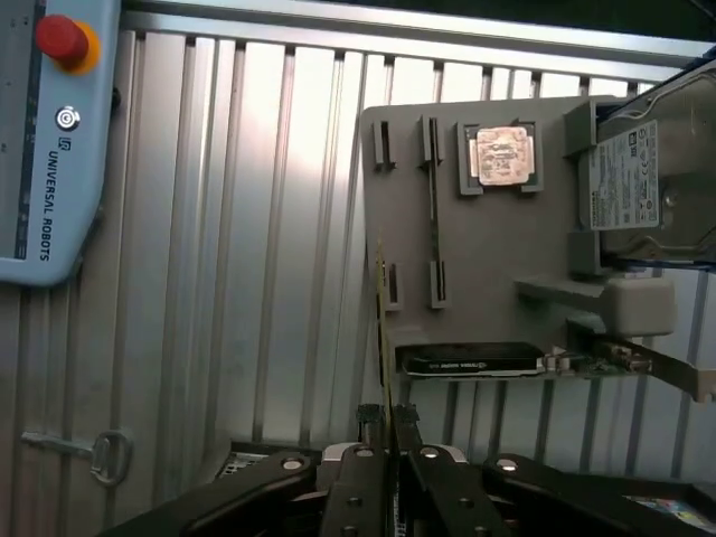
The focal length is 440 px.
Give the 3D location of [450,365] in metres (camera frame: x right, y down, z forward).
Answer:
(0.060, 0.059, 0.284)

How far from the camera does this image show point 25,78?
31.1cm

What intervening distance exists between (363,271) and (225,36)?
8.56 inches

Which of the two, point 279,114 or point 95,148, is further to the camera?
point 279,114

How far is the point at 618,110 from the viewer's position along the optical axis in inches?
11.70

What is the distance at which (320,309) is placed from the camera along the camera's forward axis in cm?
35.8

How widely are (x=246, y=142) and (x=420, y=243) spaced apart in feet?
0.525

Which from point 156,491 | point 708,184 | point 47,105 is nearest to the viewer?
point 708,184

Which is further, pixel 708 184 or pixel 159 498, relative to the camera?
pixel 159 498

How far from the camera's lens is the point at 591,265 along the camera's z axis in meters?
0.323

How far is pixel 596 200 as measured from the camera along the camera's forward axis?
1.049ft

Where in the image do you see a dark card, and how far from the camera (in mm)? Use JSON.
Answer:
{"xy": [470, 360], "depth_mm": 283}

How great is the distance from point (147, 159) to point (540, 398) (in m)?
0.377

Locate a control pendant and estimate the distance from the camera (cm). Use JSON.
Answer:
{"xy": [45, 168], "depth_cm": 31.3}

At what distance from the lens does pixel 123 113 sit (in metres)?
0.349

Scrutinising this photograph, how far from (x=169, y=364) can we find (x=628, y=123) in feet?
1.236

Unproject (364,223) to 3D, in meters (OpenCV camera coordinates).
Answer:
(0.006, -0.041, 0.356)

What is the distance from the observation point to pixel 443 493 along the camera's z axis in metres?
0.086

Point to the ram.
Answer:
(383,324)

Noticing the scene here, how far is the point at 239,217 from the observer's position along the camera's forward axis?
353 millimetres
